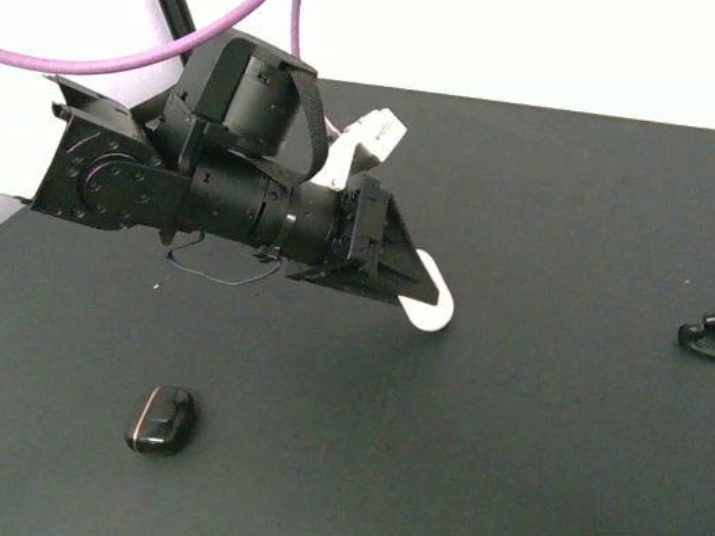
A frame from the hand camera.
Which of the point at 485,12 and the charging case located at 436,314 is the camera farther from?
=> point at 485,12
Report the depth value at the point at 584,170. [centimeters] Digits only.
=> 58.3
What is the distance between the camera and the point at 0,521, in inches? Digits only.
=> 16.1
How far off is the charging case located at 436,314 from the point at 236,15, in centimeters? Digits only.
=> 25.9
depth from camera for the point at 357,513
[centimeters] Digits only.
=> 37.4
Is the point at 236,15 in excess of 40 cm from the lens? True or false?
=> false
